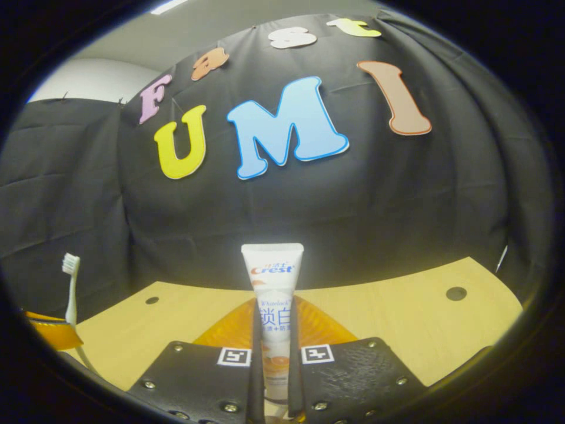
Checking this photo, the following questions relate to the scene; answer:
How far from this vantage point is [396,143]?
15.96 inches

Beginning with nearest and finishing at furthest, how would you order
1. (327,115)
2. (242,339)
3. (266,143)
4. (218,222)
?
(242,339) < (327,115) < (266,143) < (218,222)

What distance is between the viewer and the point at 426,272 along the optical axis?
34.3cm

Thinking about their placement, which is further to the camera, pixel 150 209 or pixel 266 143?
pixel 150 209

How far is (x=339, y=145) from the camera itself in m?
0.458

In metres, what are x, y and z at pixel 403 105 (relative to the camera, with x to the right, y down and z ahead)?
(0.347, -0.343, 0.370)

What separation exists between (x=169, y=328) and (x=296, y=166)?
587mm

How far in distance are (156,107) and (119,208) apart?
711 mm

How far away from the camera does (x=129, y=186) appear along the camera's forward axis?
0.804m

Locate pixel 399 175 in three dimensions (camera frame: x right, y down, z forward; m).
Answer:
(0.305, -0.110, 0.416)

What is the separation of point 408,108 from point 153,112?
3.802 ft

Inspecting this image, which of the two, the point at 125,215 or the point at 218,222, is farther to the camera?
the point at 125,215

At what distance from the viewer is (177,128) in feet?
2.207

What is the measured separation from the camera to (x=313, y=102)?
0.466 metres

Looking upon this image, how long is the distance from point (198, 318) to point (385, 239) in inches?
20.85

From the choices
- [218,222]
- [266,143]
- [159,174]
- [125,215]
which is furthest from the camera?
[125,215]

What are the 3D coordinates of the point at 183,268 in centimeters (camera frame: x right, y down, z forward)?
(-42.3, 27.5, 70.0)

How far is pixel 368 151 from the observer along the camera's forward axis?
434 millimetres

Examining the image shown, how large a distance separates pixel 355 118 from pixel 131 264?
1301mm

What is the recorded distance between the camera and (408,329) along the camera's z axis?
0.665 feet

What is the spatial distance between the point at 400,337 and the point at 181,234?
0.785 metres

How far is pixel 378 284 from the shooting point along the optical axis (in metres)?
0.378

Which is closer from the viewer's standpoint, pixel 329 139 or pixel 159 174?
pixel 329 139
